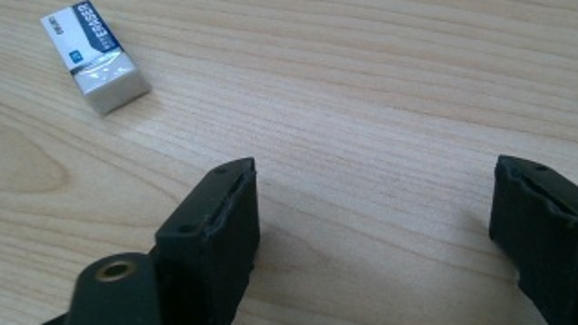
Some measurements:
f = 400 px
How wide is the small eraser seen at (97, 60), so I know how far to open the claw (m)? It measures about 0.017 metres.
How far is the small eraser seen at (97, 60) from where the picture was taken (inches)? Approximately 4.9 inches.
